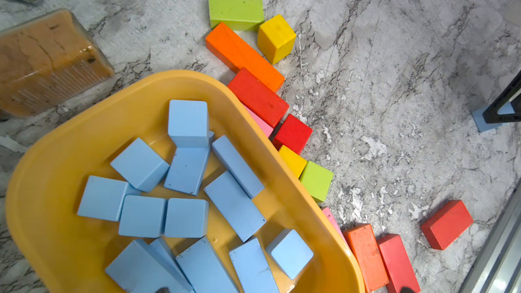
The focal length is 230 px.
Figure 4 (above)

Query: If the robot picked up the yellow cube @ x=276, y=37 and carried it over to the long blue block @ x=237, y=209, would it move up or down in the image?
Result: down
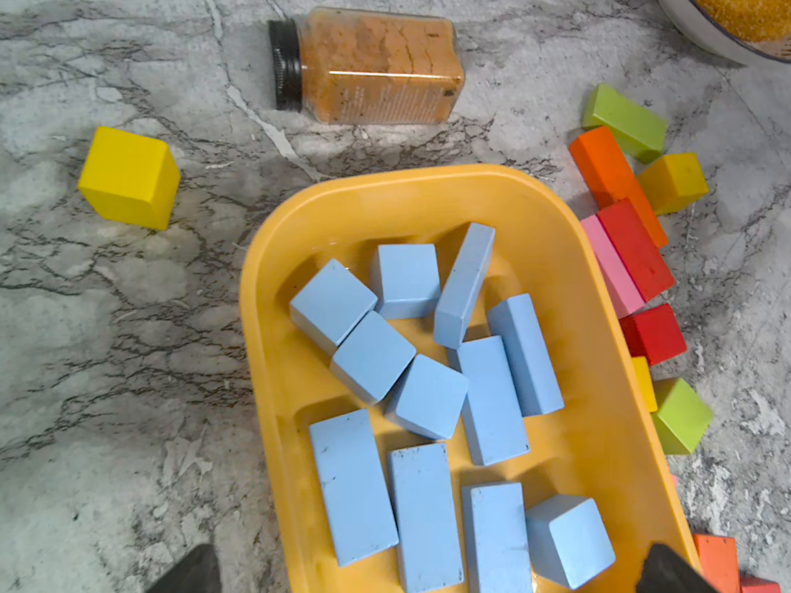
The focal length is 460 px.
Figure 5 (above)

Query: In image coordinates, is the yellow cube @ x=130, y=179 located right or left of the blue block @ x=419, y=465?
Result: left
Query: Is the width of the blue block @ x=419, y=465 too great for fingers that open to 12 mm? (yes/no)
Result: yes
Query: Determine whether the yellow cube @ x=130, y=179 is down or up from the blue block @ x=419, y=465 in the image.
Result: up
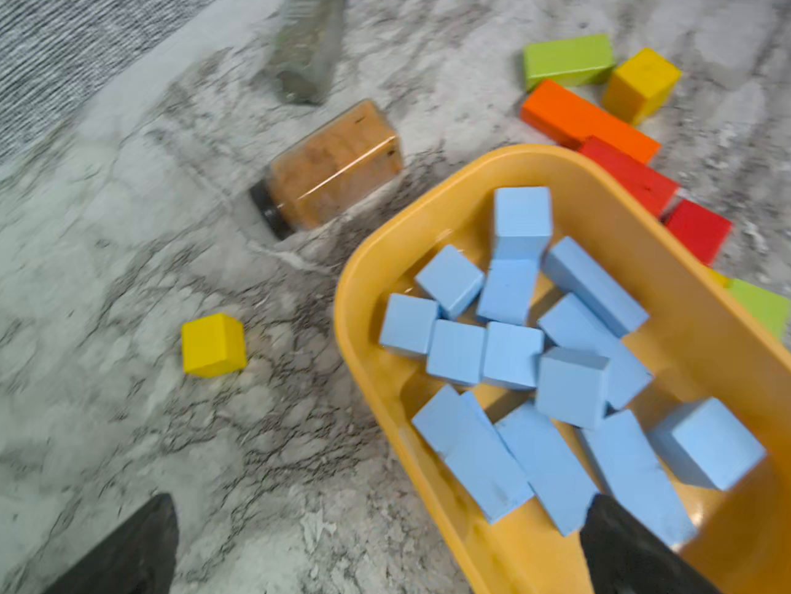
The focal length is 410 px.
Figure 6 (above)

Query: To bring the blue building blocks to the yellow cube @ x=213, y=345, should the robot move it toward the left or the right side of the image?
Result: left
